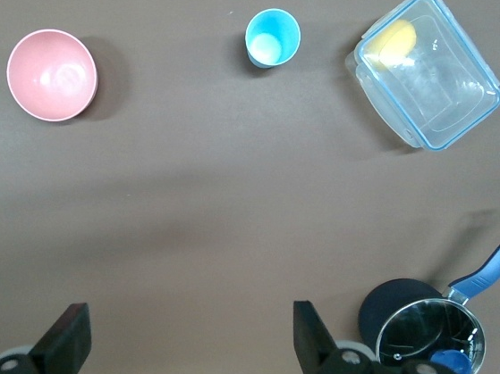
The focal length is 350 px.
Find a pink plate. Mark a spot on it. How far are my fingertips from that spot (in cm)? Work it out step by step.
Where the fingertips would meet: at (193, 306), depth ≈ 16.4 cm
Pink plate: at (51, 70), depth ≈ 55.8 cm
Ahead = object depth − fingertip depth = 55.8 − 16.4 = 39.4 cm
Right of the fingertips ≈ -25.6 cm
Down from the fingertips ≈ -24.0 cm
Distance = √(ahead² + right² + down²) = √(39.4² + (-25.6)² + (-24.0)²) = 52.8 cm
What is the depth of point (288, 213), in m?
0.599
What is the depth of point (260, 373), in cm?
64.2
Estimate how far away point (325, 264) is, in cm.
61.1
